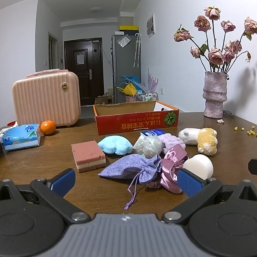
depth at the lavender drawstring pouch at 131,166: 11.4 inches
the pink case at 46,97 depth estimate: 23.6 inches
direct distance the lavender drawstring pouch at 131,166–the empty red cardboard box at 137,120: 12.5 inches
